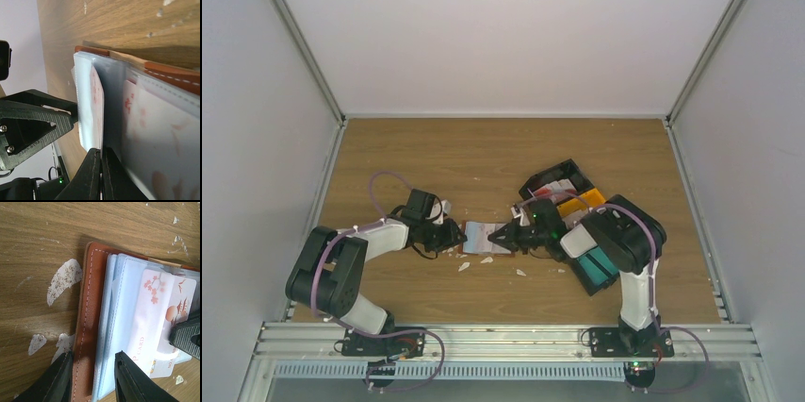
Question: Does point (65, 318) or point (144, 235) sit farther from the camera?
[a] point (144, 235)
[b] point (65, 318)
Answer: a

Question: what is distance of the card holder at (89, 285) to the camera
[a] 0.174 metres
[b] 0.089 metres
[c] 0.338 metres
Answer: b

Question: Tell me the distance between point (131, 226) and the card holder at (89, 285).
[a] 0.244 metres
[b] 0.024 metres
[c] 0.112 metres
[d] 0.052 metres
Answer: d

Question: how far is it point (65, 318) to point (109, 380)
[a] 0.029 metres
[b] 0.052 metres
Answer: b

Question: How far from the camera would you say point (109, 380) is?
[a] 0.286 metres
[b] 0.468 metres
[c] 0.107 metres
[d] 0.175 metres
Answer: c

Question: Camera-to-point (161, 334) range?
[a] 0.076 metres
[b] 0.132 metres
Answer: b

